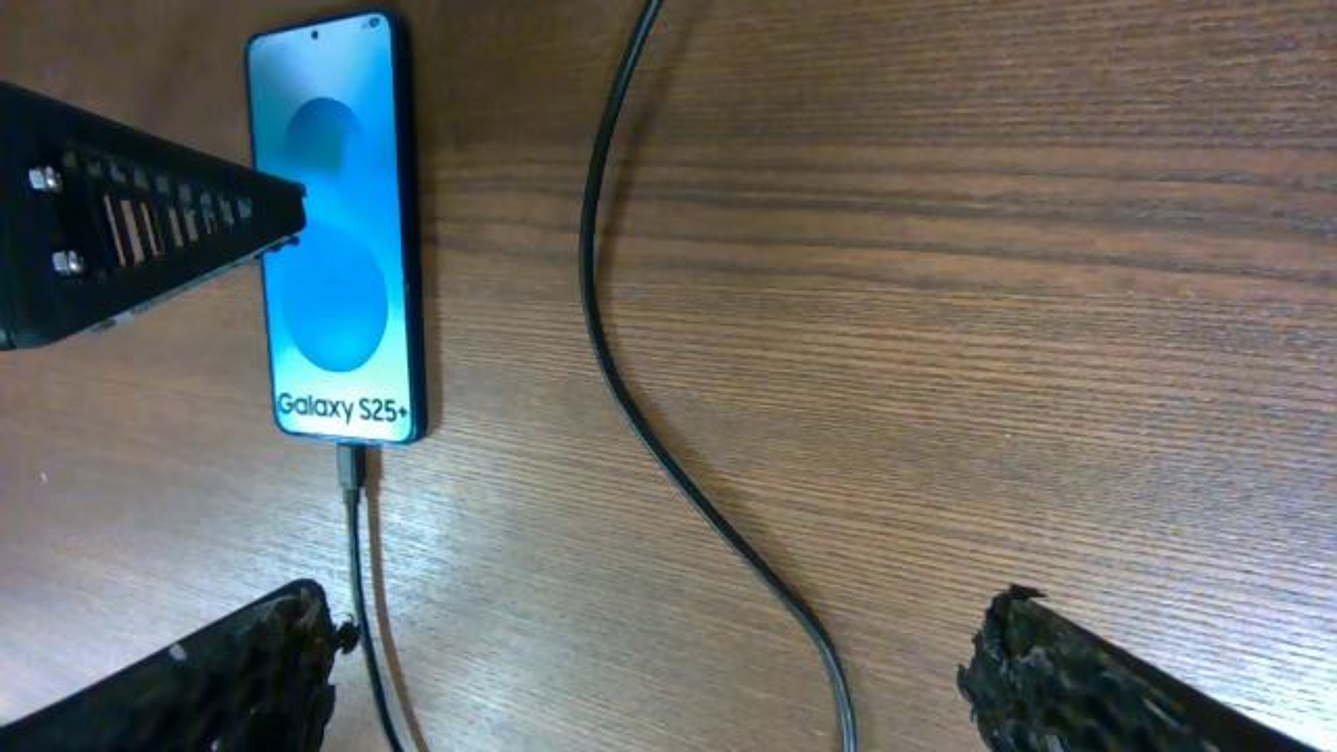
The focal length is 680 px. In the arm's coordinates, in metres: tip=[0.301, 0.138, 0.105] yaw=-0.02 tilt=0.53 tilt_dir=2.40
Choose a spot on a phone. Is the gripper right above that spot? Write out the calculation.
Phone: pixel (326, 69)
Where the gripper would land: (822, 461)
Offset right in the image ≈ -0.189 m
Offset up in the image ≈ 0.135 m
Image right, in the arm's axes = (cos(yaw), sin(yaw)) = (cos(-0.02), sin(-0.02)) = (1.000, -0.020)
Image up, in the arm's axes = (-sin(yaw), cos(yaw)) = (0.020, 1.000)
Move = offset right × image right + offset up × image up = -0.189 × (1.000, -0.020) + 0.135 × (0.020, 1.000) = (-0.186, 0.139) m
Target = tip + move = (0.301, 0.138) + (-0.186, 0.139) = (0.115, 0.277) m
Length of the move = √((-0.186)² + 0.139²) = 0.232 m
Lined up (within 0.02 m)? 0.232 ≥ 0.02, so no
